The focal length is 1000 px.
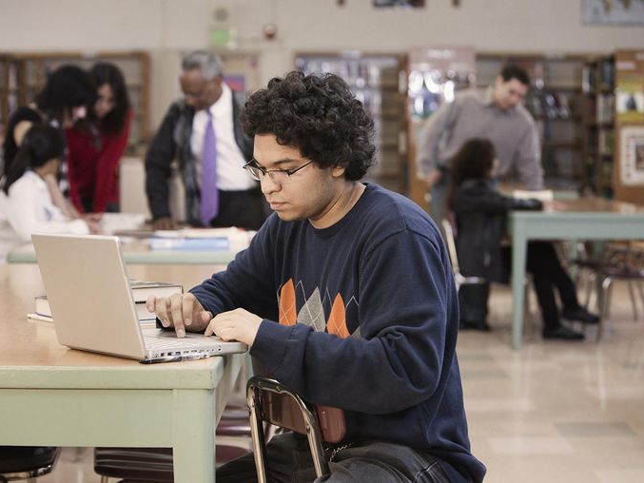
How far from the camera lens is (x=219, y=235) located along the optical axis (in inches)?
140

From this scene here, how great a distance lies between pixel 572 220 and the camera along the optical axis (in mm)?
5448

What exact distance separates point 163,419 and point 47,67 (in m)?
9.03

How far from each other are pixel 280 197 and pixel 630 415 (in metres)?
2.86

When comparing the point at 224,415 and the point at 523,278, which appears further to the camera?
the point at 523,278

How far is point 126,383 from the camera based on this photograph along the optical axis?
1.61m

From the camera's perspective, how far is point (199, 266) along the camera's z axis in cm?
307

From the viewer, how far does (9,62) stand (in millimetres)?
9944

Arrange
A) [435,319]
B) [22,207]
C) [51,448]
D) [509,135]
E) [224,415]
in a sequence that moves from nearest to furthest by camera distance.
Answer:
[435,319] < [51,448] < [224,415] < [22,207] < [509,135]

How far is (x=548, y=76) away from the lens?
1025 centimetres

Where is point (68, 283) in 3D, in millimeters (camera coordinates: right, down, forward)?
(-430, 72, 1681)

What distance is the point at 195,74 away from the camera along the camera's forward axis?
4.41 meters

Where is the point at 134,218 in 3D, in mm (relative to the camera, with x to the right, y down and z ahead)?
(-880, -109, 4662)

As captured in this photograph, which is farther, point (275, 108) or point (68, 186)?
point (68, 186)

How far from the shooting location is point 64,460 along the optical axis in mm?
3410

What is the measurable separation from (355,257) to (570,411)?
2.77 meters

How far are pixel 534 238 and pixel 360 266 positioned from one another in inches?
152

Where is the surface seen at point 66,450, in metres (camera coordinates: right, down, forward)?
(-0.91, 0.74, 3.53)

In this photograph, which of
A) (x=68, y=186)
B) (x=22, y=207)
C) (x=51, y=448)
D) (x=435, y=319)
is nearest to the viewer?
(x=435, y=319)

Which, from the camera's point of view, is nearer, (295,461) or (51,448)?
(295,461)

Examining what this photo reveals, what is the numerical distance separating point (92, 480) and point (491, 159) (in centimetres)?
343

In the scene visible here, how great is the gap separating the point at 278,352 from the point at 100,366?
0.29 m

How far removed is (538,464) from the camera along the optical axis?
11.5ft
